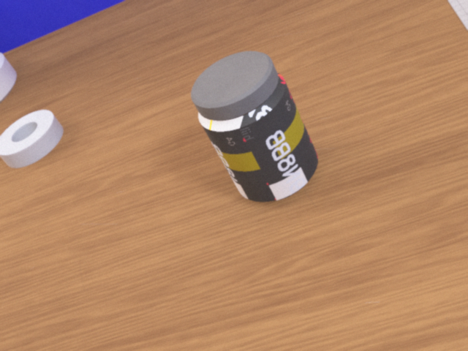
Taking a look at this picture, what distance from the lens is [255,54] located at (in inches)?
17.64

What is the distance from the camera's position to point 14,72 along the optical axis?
85.7 centimetres

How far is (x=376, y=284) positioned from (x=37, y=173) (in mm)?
391

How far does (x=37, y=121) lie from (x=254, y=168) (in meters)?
0.333

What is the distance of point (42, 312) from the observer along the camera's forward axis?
49.5 centimetres

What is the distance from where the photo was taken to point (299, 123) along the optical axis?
0.456 metres

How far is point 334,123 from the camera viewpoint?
1.695 feet

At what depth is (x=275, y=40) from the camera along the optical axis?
652mm

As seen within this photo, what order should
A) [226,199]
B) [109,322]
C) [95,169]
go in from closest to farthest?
1. [109,322]
2. [226,199]
3. [95,169]

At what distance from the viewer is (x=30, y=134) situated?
709 millimetres

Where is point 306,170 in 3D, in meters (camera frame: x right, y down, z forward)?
(0.052, -0.004, 0.467)

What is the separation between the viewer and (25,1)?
0.899 m

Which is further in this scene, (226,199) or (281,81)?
(226,199)

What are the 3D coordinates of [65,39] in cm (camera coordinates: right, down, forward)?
(-23.0, -18.5, 88.7)

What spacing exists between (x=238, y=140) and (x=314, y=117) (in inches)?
4.69

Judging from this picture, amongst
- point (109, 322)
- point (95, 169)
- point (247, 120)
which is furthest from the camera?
point (95, 169)

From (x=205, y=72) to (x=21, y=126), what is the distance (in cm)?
32.1

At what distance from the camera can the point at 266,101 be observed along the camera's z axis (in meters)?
0.429

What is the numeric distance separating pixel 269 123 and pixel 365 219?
89 mm

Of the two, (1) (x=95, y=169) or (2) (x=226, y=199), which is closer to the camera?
(2) (x=226, y=199)

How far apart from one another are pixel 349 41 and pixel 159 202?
0.751 feet

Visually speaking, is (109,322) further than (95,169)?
No

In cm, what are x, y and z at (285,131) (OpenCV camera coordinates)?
(3.5, -3.0, 44.2)
